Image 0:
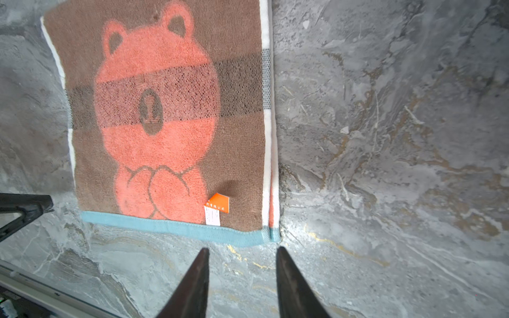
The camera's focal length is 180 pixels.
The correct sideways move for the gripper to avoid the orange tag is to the right.
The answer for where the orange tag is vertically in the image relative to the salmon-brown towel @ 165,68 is down.
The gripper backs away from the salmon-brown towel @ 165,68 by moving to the right.
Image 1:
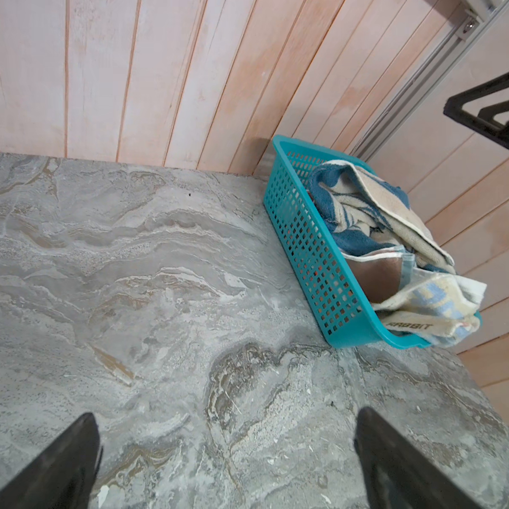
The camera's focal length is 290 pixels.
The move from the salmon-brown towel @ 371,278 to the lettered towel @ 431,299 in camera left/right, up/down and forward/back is 35 mm right, 18 mm down and 58 mm back.
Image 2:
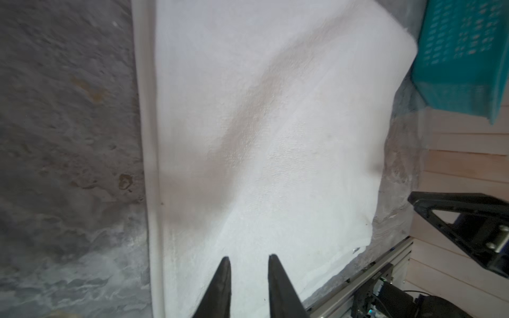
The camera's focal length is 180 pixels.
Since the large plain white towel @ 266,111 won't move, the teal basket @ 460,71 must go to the left in the image to meet it.
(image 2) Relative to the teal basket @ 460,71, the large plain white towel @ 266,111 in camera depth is closer.
